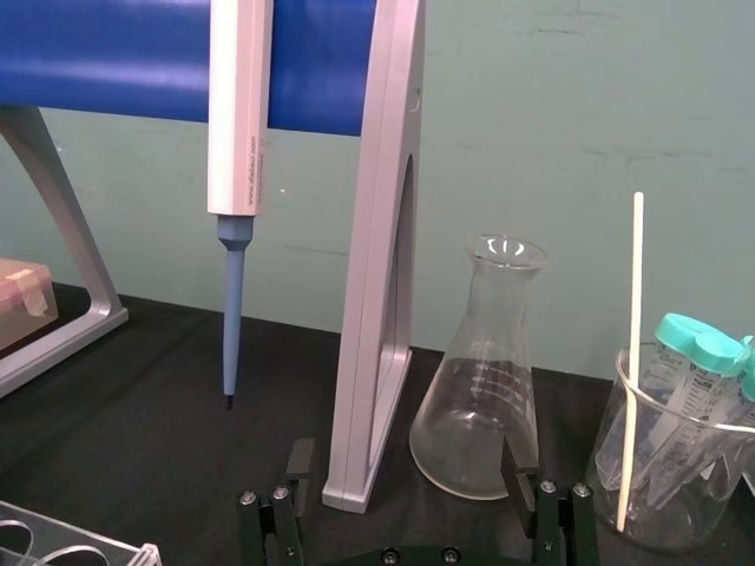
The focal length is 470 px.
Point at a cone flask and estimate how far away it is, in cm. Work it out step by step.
Pixel: (478, 377)
Edges: (472, 499), (480, 238)
Apparent span = √((480 − 472)² + (499 − 238)²) = 261 px
Real span ≈ 15.5 cm
Depth = focal length × real span / apparent span = 470 × 15.5 / 261 = 27.9 cm
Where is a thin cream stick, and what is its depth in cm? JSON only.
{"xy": [634, 355], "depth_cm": 26.3}
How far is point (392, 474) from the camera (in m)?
0.296
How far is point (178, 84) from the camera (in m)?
0.249
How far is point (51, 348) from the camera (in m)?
0.373
